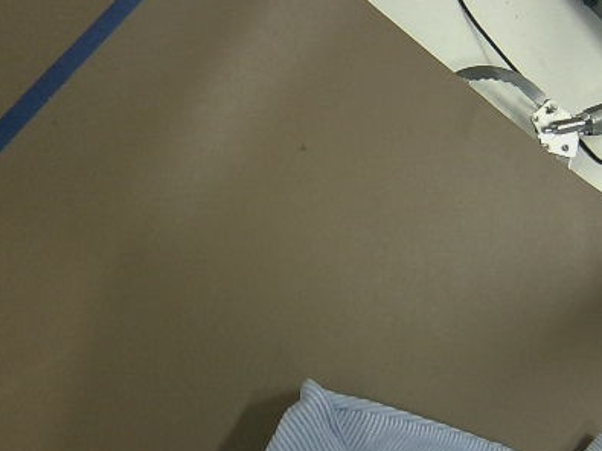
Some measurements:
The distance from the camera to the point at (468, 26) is 62 cm.
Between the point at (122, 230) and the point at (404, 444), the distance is 18 cm.
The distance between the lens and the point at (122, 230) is 34 cm.
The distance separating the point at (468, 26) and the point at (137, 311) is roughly 43 cm.
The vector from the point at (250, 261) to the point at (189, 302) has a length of 4 cm.
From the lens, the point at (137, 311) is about 33 cm away.
